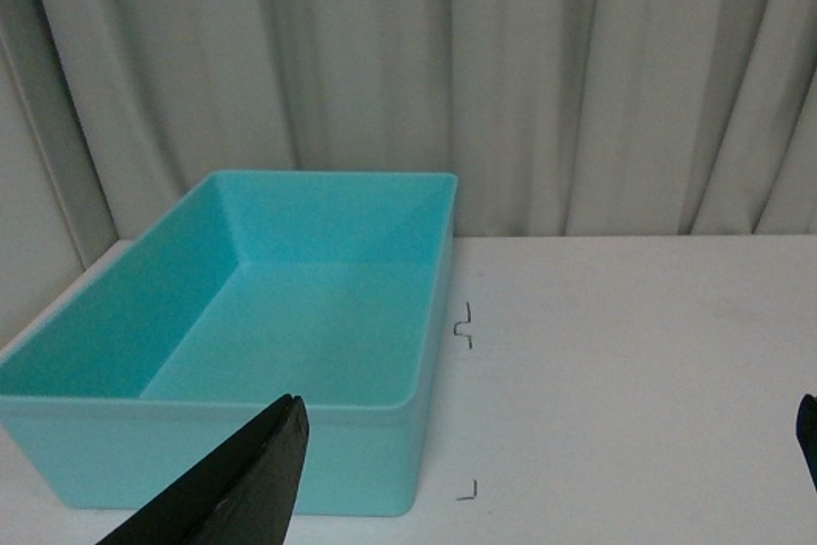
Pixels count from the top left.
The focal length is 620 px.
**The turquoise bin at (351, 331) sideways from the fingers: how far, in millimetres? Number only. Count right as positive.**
-126

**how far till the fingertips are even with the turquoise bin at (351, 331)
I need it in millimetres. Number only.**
355

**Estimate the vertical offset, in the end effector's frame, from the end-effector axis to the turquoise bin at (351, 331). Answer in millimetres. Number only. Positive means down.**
241

